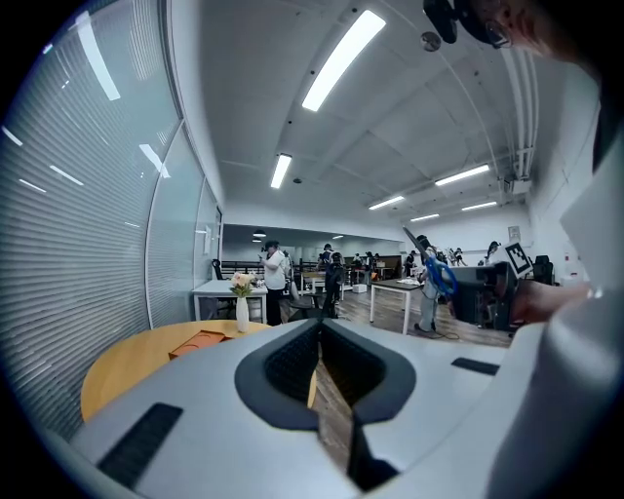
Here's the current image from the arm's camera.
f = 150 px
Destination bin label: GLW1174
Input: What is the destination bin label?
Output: GLW1174
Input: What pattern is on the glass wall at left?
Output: It has thin, roughly horizontal stripes, like closed blinds.
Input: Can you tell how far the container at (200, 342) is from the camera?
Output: About 0.49 metres from the camera.
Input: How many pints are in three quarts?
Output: Three quarts equal six pints.
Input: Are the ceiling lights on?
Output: Yes, the ceiling lights are glowing white.
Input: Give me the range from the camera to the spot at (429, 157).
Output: Looks like 2.85 metres.
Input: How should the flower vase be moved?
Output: Keep it upright and grip gently.
